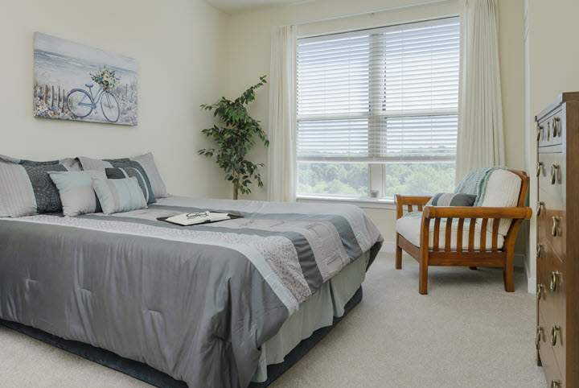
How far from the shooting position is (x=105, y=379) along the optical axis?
1.75 meters

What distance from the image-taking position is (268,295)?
1496 millimetres

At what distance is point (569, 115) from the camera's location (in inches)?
43.4

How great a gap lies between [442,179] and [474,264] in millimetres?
1259

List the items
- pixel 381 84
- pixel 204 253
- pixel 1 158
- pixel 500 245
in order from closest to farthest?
pixel 204 253
pixel 1 158
pixel 500 245
pixel 381 84

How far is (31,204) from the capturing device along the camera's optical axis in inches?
94.0

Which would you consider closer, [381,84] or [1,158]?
[1,158]

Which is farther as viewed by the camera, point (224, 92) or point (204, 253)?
point (224, 92)

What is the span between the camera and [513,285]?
296cm

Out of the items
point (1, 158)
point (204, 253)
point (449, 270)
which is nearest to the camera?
point (204, 253)

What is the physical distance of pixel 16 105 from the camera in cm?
272

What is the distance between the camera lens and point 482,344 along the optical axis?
82.7 inches

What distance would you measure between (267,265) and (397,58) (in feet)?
10.8

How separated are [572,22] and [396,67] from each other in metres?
1.66

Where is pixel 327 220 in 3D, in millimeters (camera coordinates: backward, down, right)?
(-2279, 152, 222)

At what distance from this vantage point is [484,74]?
11.9 feet

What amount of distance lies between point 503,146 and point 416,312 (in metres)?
1.97

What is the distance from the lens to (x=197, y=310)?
143 cm

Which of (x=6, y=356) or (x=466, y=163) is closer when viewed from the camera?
(x=6, y=356)

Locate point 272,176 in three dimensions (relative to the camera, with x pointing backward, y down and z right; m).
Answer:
(-4.63, -0.20, -0.20)

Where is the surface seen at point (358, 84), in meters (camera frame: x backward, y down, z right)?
(-4.31, -1.21, 0.76)

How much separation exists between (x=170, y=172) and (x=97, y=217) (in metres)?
1.76

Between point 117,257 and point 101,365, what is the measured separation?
0.59 m
